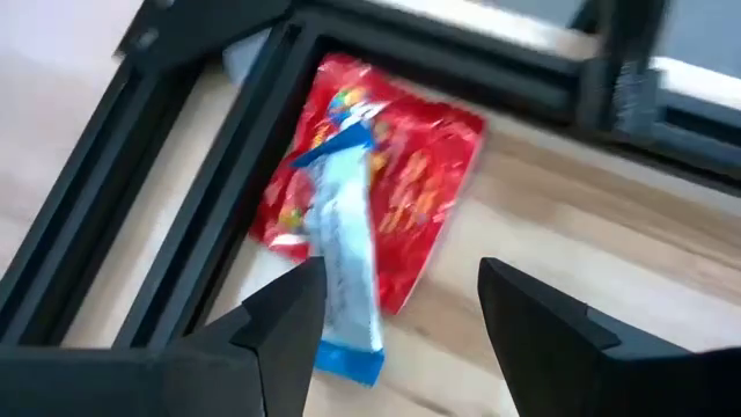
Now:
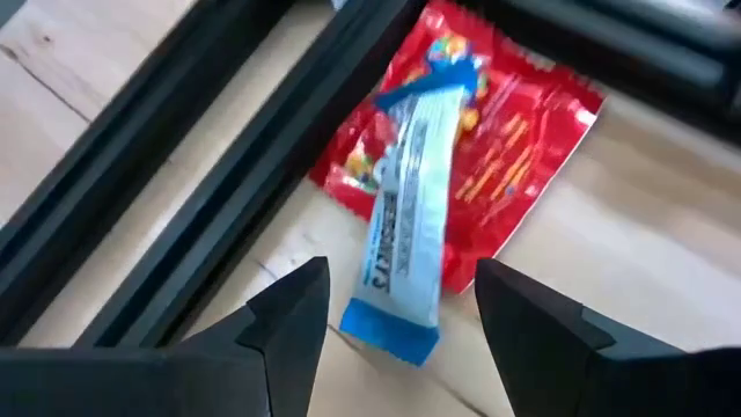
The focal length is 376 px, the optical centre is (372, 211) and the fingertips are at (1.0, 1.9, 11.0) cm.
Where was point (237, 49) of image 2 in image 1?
[159, 121]
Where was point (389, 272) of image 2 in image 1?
[333, 310]
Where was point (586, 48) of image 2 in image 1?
[461, 83]
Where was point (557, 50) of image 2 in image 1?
[439, 83]
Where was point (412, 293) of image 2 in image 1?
[355, 325]
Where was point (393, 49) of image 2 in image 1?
[299, 107]
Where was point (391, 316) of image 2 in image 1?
[339, 346]
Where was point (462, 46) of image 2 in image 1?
[358, 96]
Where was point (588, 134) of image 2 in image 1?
[480, 155]
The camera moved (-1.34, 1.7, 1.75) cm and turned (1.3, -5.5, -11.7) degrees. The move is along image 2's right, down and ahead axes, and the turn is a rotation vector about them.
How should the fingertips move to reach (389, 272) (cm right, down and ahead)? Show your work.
In image 1: (333, 310)
Lens distortion: small
Without the rotation = (333, 310) rotated by (-1.3, 5.5, 11.7) degrees = (349, 312)
Disparity in x = 349 - 389 = -40 px
Pixels from centre = 349 - 372 = -23 px
Depth = (focal length · move right - pixels from centre · move ahead) / disparity = (376 · (-1.34) - (-23) · 1.75) / (-40) = (-503.84 - (-40.25)) / (-40) = -463.59 / (-40) = 11.6 cm
Right of the camera = (x - centre x) · depth / focal length = (389 - 372) · 11.6 / 376 = 0.5 cm
Down from the camera = (y - centre y) · depth / focal length = (272 - 211) · 11.6 / 376 = 1.9 cm
Offset = (right, down, depth) - fingertips = (0.5, 1.9, 11.6) - (1.0, 1.9, 11.0) = (-0.5, 0.0, 0.6) cm
Between the fingers? maybe
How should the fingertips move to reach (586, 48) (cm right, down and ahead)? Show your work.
In image 1: (461, 83)
Lens distortion: small
Without the rotation = (461, 83) rotated by (-1.3, 5.5, 11.7) degrees = (523, 113)
Disparity in y = 113 - 48 = 65 px
Pixels from centre = 113 - 211 = -98 px
Depth = (focal length · move down - pixels from centre · move ahead) / disparity = (376 · 1.7 - (-98) · 1.75) / 65 = (639.2 - (-171.5)) / 65 = 810.7 / 65 = 12.5 cm
Right of the camera = (x - centre x) · depth / focal length = (586 - 372) · 12.5 / 376 = 7.1 cm
Down from the camera = (y - centre y) · depth / focal length = (48 - 211) · 12.5 / 376 = -5.4 cm
Offset = (right, down, depth) - fingertips = (7.1, -5.4, 12.5) - (1.0, 1.9, 11.0) = (6.1, -7.3, 1.5) cm
Between the fingers? no
